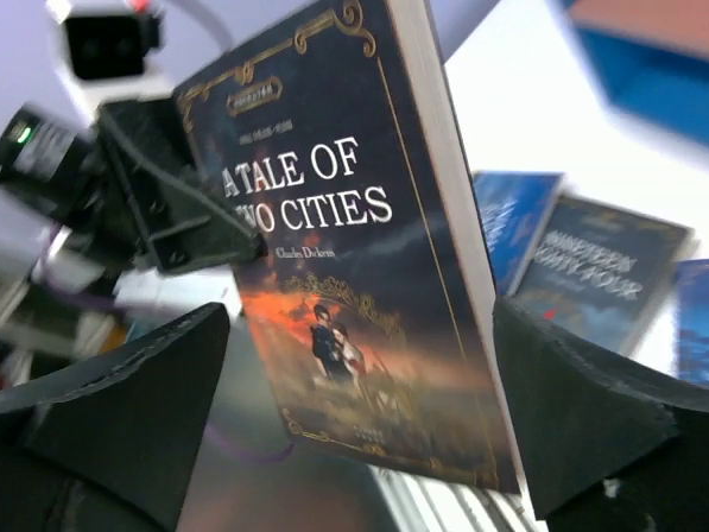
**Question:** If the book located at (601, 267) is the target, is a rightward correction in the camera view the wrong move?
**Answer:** no

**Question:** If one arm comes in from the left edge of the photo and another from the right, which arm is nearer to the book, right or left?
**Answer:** right

